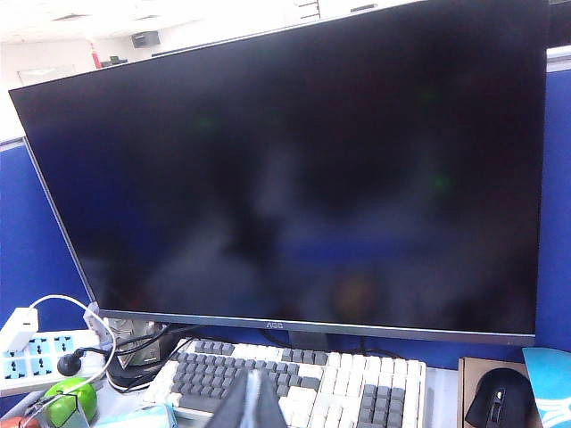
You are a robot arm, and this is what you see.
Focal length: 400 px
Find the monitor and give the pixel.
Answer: (294,178)
